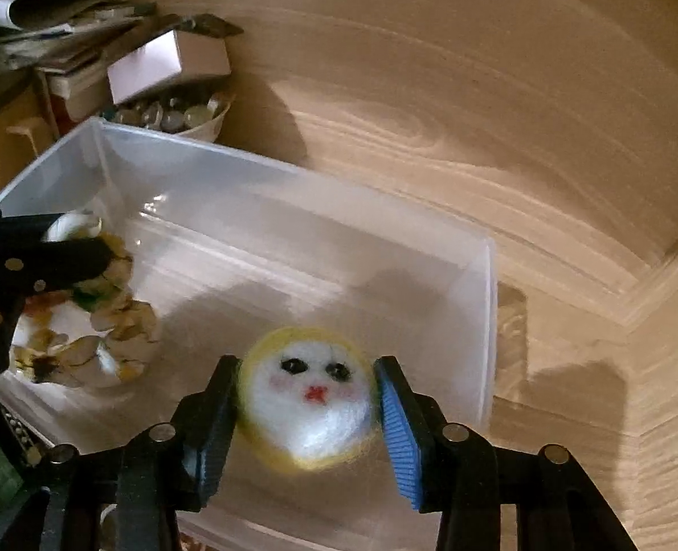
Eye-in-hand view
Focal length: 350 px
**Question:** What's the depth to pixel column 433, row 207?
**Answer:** 29.4 centimeters

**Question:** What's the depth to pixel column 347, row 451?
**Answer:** 8.8 centimeters

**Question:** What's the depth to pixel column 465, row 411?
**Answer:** 11.7 centimeters

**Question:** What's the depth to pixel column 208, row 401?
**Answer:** 8.4 centimeters

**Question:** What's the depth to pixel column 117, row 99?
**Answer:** 20.3 centimeters

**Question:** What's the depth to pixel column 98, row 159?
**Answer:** 18.8 centimeters

